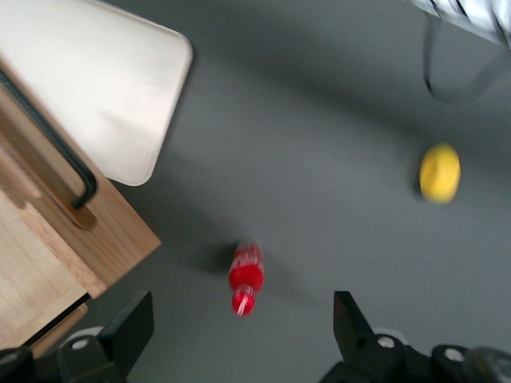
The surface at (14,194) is 12.1 inches above the table.
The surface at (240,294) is 7.0 inches above the table.
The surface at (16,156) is 11.5 inches above the table.
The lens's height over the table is 21.3 inches.
